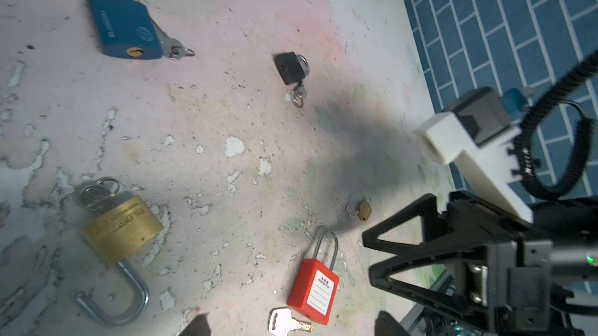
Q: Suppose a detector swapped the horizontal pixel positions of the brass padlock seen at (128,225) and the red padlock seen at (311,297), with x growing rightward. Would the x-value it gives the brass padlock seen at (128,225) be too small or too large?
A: too large
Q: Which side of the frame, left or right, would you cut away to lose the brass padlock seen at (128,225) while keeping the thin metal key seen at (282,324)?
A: left
